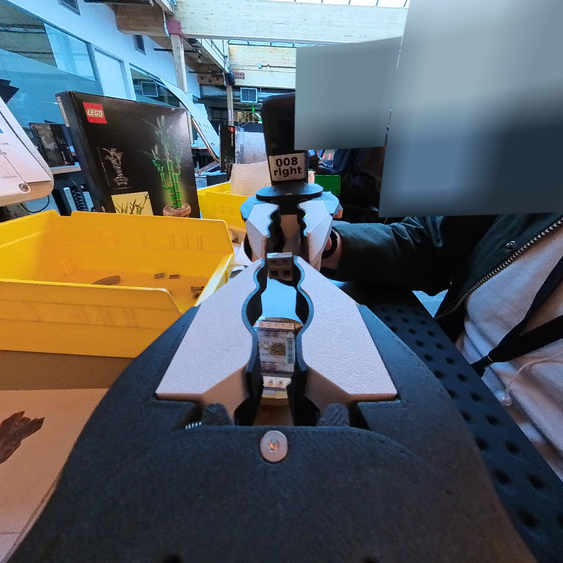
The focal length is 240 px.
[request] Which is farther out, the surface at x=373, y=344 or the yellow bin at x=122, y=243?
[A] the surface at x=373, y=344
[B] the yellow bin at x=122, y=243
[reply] [B] the yellow bin at x=122, y=243
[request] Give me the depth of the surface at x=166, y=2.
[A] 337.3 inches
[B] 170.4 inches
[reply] [B] 170.4 inches
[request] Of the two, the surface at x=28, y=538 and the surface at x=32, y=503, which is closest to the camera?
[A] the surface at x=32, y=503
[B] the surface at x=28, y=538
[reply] [B] the surface at x=28, y=538
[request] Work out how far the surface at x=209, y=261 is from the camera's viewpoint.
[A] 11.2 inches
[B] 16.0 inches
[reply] [B] 16.0 inches
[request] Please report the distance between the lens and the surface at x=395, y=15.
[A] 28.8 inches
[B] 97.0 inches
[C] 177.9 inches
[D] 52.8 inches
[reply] [C] 177.9 inches
